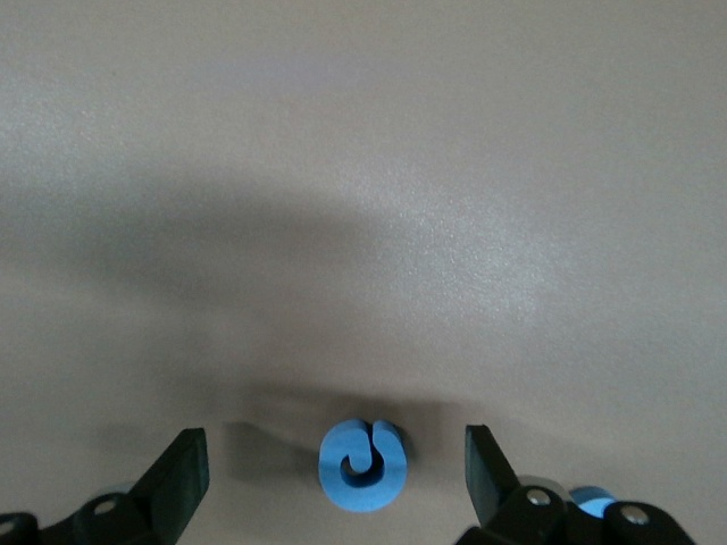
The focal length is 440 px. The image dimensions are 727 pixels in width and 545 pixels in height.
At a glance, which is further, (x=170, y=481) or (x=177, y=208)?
(x=177, y=208)

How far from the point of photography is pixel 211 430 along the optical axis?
0.516 ft

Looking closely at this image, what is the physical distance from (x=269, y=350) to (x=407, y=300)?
0.052 meters

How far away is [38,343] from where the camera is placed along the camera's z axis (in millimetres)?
152

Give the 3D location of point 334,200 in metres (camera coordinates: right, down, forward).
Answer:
(-0.011, -0.026, 0.154)

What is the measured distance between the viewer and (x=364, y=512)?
0.162 metres

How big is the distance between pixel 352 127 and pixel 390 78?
0.022 metres

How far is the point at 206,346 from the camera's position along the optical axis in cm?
15.5

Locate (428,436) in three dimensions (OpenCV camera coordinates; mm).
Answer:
(23, 60, 162)

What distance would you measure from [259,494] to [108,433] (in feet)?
0.191

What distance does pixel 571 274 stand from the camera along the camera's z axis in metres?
0.161

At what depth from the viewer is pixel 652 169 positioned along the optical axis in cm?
16.0

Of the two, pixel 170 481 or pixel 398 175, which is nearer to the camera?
pixel 170 481

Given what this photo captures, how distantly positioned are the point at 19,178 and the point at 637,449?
24.4cm

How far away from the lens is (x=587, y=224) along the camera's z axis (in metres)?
0.160

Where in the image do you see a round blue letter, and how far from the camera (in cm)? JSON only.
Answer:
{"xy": [361, 463], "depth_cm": 15.5}

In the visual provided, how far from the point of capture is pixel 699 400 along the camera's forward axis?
0.547 ft

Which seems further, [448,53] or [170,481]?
[448,53]
